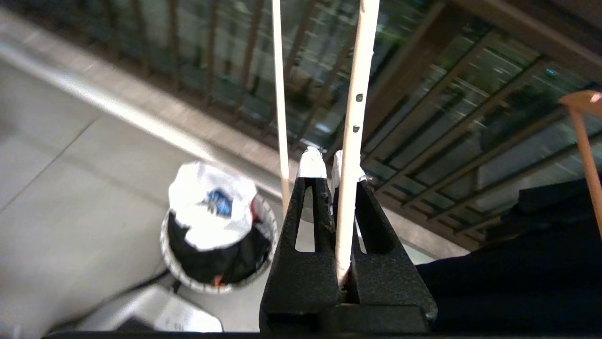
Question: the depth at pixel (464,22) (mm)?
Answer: Around 608 millimetres.

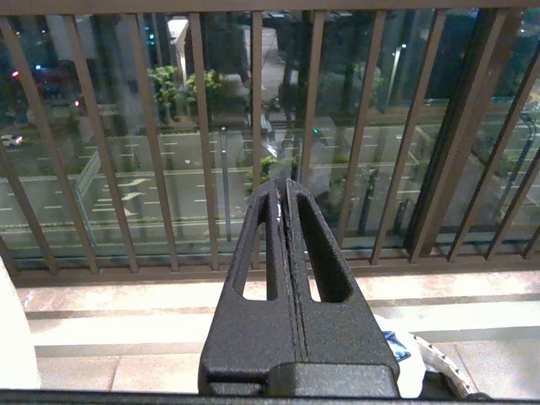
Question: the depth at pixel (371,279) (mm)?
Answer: Around 1179 millimetres.

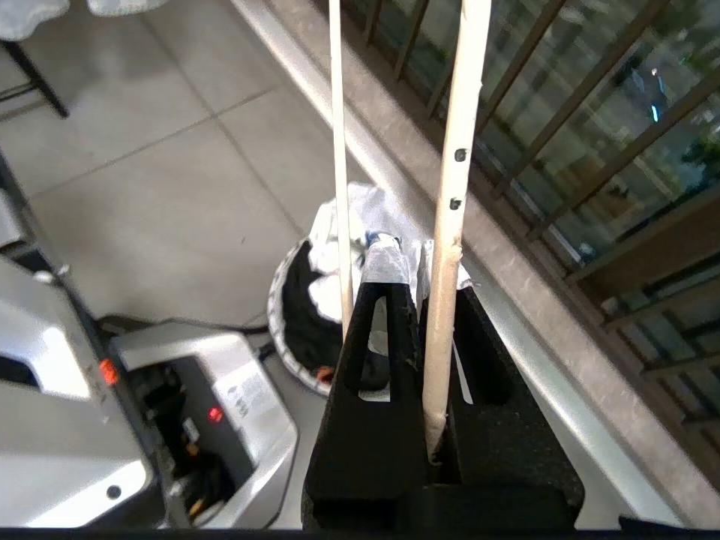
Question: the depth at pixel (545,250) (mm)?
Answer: Around 1052 millimetres.

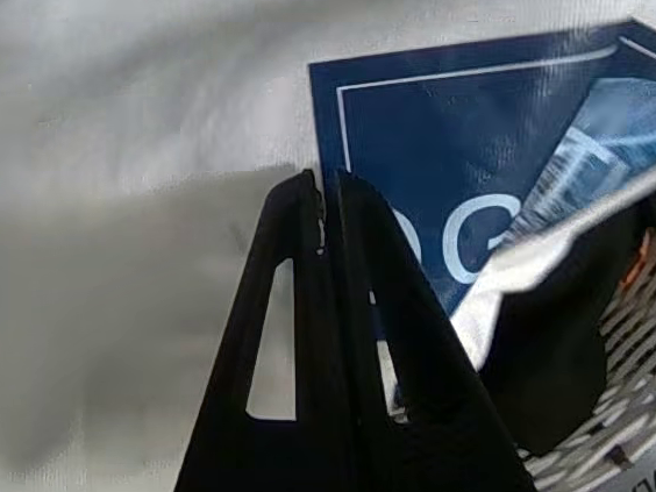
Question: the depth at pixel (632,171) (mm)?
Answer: Around 157 millimetres.

